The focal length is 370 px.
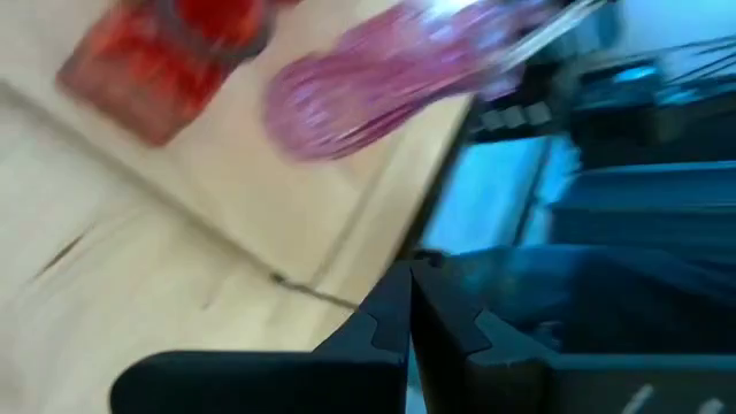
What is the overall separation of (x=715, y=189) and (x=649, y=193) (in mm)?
320

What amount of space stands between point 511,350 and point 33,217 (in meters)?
0.25

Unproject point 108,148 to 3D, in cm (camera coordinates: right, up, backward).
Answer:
(-13.2, 3.1, -18.5)

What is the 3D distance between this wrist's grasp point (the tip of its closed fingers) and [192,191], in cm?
15.4

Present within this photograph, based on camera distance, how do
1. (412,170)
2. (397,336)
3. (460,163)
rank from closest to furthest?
(397,336) → (412,170) → (460,163)

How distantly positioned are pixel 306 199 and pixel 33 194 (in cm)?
15.0

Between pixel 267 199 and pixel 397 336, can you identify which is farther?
pixel 267 199

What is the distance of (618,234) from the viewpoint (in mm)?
2227

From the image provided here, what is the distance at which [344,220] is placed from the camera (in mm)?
284

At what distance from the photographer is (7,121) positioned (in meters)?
0.19

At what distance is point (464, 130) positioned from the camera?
1.532 feet

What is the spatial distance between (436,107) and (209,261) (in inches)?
11.65

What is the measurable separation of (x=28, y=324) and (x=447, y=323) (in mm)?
238

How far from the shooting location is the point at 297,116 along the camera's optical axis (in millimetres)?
256

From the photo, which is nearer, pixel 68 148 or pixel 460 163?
pixel 68 148

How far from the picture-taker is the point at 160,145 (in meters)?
0.20

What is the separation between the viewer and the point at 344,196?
284mm

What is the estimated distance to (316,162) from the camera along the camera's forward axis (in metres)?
0.27

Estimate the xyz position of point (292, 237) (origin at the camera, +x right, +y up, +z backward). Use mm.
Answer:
(-54, -18, -255)

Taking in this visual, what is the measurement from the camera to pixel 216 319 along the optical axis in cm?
26.4

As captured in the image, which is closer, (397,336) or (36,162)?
(397,336)

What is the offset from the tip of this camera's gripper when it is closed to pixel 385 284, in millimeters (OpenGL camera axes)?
(-7, 2, 23)

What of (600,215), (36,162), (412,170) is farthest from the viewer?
(600,215)

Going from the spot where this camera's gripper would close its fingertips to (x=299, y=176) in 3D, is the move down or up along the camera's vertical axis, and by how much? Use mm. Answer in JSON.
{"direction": "up", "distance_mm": 43}

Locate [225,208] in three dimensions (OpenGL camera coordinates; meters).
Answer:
(-0.088, 0.001, -0.225)

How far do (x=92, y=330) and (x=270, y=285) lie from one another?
0.376ft

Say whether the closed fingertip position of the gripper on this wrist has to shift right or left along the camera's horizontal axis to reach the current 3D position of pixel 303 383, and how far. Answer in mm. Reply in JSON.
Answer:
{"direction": "left", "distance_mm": 17}
